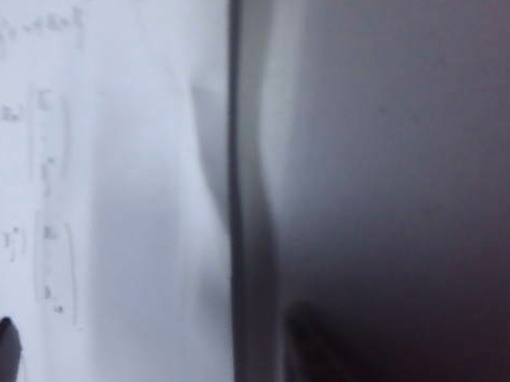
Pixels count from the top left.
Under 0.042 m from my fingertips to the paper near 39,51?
No.
